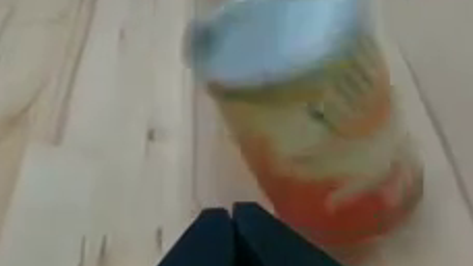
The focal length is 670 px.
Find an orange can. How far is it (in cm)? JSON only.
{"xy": [289, 67], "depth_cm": 22.0}
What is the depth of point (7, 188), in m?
0.363
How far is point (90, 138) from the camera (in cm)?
38.5
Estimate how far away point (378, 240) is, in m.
0.289
